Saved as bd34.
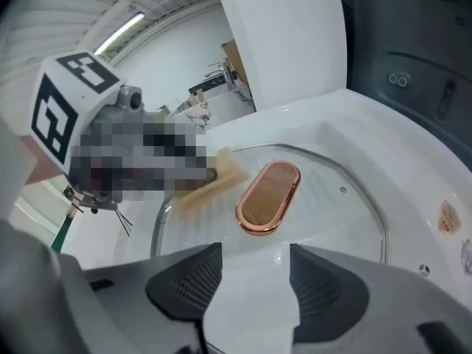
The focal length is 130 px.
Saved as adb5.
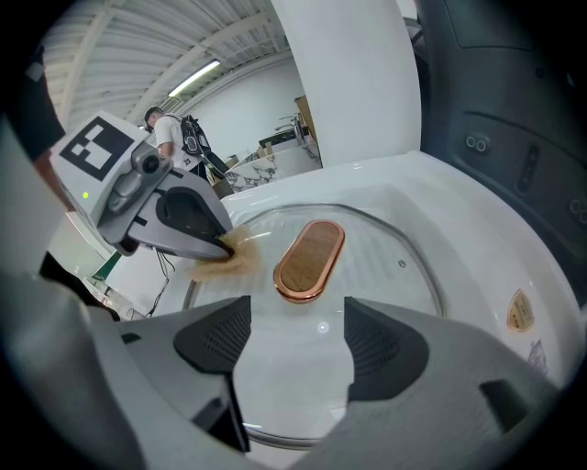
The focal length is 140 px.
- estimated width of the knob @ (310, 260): 3.5 cm
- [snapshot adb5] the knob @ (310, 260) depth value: 9.6 cm
